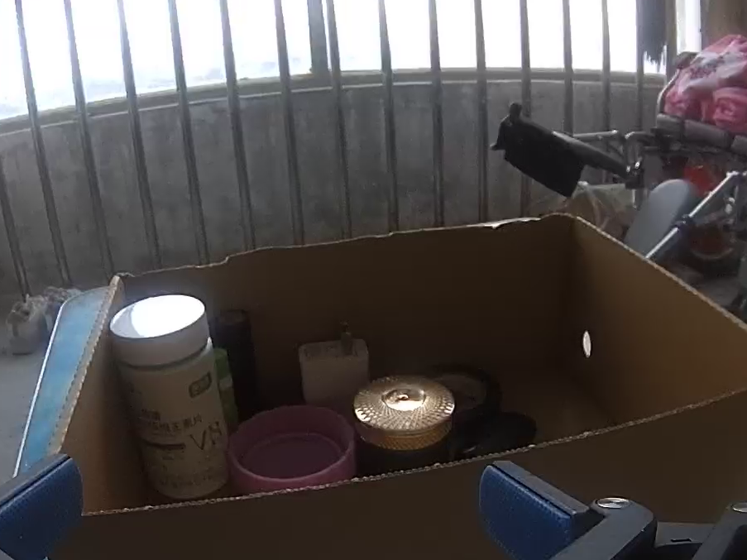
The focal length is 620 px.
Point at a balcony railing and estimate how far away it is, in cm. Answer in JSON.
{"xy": [290, 102], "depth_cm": 169.4}
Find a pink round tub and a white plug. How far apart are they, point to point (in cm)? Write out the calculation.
Pink round tub: pixel (292, 447), depth ≈ 44.9 cm
White plug: pixel (333, 367), depth ≈ 48.3 cm
Offset across the image ≈ 6.5 cm
Depth offset = 48.3 - 44.9 = 3.4 cm
Distance = √(offset across the image² + depth offset²) = √(6.5² + 3.4²) = 7.3 cm
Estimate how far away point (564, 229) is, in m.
0.479
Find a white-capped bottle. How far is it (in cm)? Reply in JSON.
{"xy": [172, 402], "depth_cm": 41.1}
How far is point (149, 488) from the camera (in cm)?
42.9
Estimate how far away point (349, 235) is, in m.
1.868
